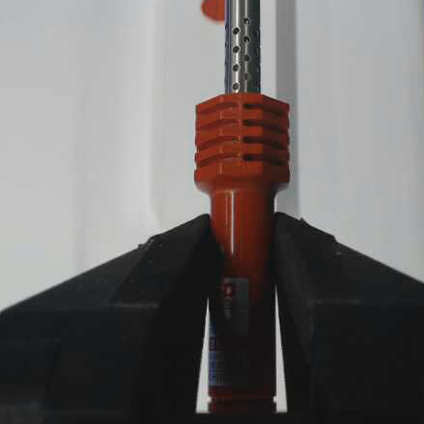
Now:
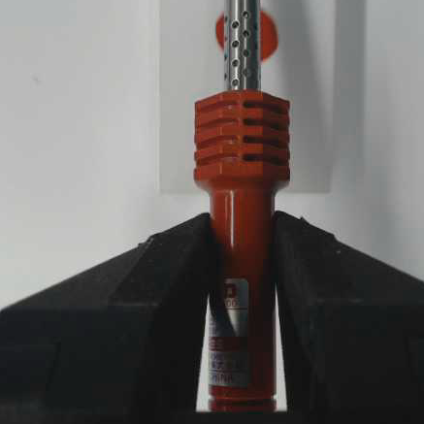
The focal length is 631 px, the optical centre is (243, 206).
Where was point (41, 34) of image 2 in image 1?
[93, 129]
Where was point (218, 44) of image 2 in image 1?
hidden
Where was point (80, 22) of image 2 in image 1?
[119, 122]
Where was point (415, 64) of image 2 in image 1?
[345, 152]
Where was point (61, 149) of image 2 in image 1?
[103, 206]
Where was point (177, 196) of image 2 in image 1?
hidden
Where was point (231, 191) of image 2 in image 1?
moved
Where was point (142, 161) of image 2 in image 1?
[158, 215]
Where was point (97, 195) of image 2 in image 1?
[126, 238]
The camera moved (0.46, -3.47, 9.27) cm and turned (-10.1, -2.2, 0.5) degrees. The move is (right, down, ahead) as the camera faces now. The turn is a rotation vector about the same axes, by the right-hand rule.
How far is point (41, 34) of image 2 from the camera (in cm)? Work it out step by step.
Match in image 1: (93, 129)
Lens distortion: small
Corrected for the turn = (93, 129) rotated by (10.1, 2.2, -0.5) degrees = (112, 15)
Disparity in x = 112 - 41 = 71 px
Pixels from centre = 112 - 243 = -131 px
Depth = (focal length × move right - pixels from centre × move ahead) / disparity = (631 × 0.46 - (-131) × 9.27) / 71 = (290.26 - (-1214.37)) / 71 = 1504.63 / 71 = 21.2 cm
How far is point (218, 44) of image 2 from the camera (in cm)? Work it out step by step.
Match in image 1: hidden, so can't triangulate
Depth ≈ 20.4 cm
